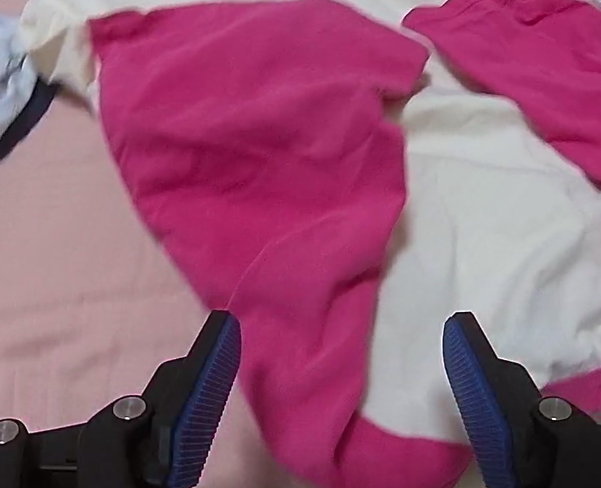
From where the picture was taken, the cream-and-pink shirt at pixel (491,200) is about 0.21 m away.
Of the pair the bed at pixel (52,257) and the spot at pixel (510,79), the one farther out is the spot at pixel (510,79).
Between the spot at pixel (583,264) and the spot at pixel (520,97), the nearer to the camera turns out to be the spot at pixel (583,264).
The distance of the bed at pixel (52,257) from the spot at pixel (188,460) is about 0.16 m.
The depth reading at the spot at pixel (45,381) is 0.16 m.
